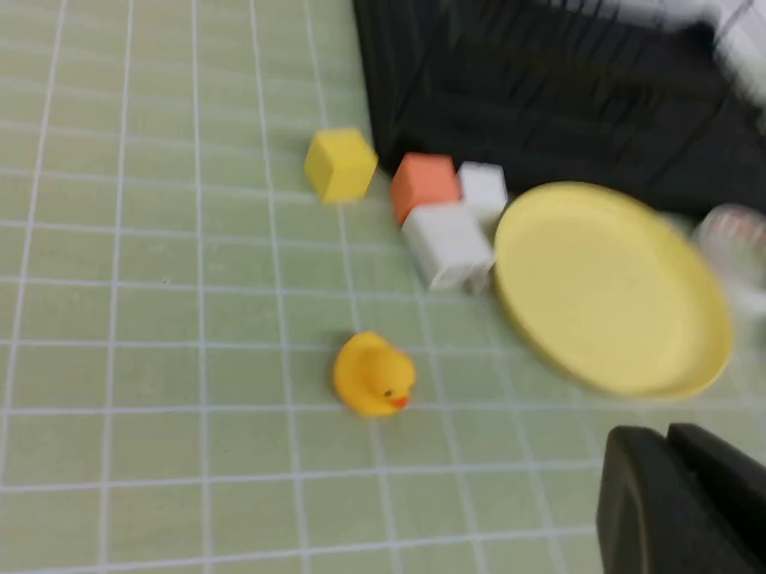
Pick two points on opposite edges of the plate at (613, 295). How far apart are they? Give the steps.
Real size ~ 19.6 cm
Endpoints: (511, 204), (712, 383)
Apparent size = sqrt((712 - 511)**2 + (383 - 204)**2) = 269 px
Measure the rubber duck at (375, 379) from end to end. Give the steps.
Real size ~ 5.3 cm
Endpoints: (339, 353), (408, 403)
Apparent size = sqrt((408 - 339)**2 + (403 - 353)**2) = 85 px
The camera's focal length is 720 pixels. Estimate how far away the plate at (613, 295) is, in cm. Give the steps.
Depth = focal length * real size / apparent size = 720 * 19.6 / 269 = 52.5 cm
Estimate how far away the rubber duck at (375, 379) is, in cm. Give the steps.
Depth = focal length * real size / apparent size = 720 * 5.3 / 85 = 44.9 cm
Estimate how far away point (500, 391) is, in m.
0.479
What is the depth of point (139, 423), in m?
0.400
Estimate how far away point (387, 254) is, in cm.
52.5
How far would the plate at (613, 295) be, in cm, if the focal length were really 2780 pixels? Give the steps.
Depth = focal length * real size / apparent size = 2780 * 19.6 / 269 = 202.6 cm
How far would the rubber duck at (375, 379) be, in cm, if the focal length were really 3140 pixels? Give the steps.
Depth = focal length * real size / apparent size = 3140 * 5.3 / 85 = 195.8 cm
